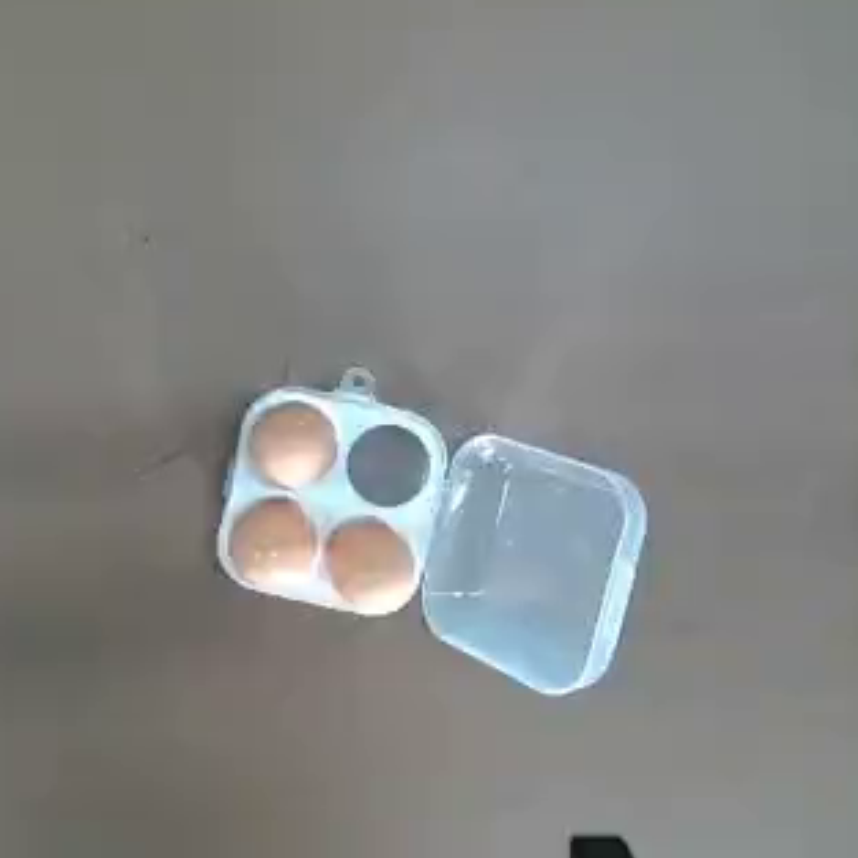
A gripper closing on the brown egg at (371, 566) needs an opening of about four centimetres.
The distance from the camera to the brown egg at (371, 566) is forty-nine centimetres.
